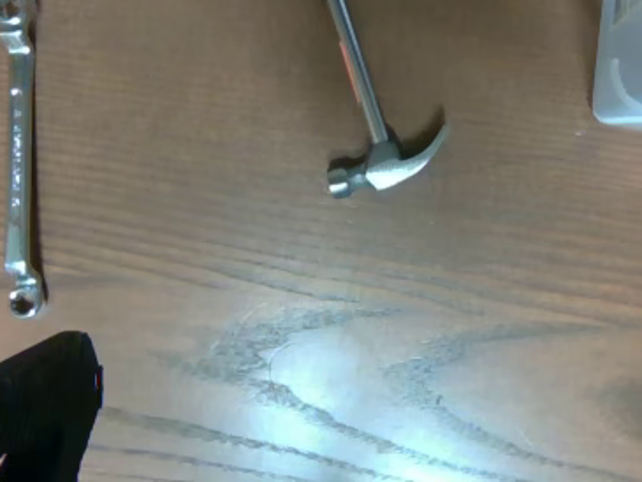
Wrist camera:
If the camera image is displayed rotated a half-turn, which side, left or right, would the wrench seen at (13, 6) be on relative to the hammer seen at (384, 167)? right
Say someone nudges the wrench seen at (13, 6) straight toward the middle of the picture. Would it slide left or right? right
